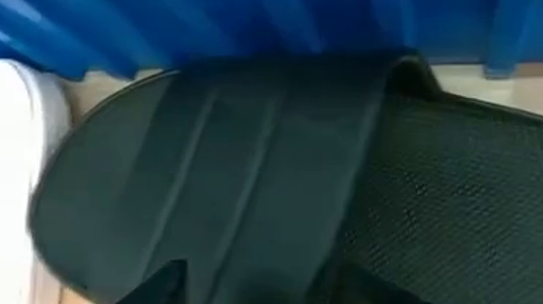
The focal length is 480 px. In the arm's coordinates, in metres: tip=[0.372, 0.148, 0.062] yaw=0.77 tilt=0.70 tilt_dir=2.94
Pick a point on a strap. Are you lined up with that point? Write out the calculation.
Strap: pixel (271, 217)
Going straight down, the gripper lands at: (283, 279)
Gap right in the picture: about -0.004 m
Gap up in the picture: about 0.016 m
Picture right, in the arm's axes = (cos(yaw), sin(yaw)) = (cos(0.77), sin(0.77)) = (0.718, 0.696)
Picture up, in the arm's axes = (-sin(yaw), cos(yaw)) = (-0.696, 0.718)
Move = gap right * picture right + gap up * picture up = -0.004 * (0.718, 0.696) + 0.016 * (-0.696, 0.718) = (-0.014, 0.009) m
New position = tip + move = (0.372, 0.148) + (-0.014, 0.009) = (0.358, 0.157) m
Distance to move = sqrt((-0.014)^2 + 0.009^2) = 0.017 m
Lined up (within 0.02 m)? 0.017 < 0.02, so yes
